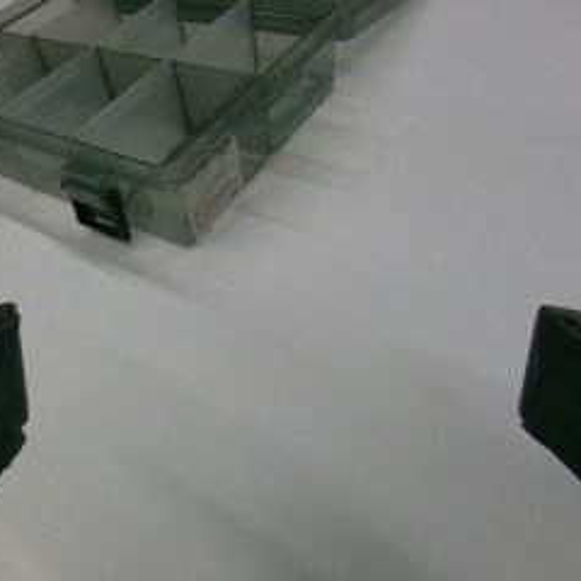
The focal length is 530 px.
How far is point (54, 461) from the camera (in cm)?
16.1
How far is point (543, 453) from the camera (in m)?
0.139
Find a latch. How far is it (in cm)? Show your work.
Position in the image: (90, 187)
Opposite edges: (79, 160), (115, 239)
Span in the image = sqrt((115 - 79)^2 + (239 - 160)^2) = 87 px
Real span: about 3.4 cm
Depth = focal length * real span / span in the image = 530 * 3.4 / 87 = 20.7 cm
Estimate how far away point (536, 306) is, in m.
0.167
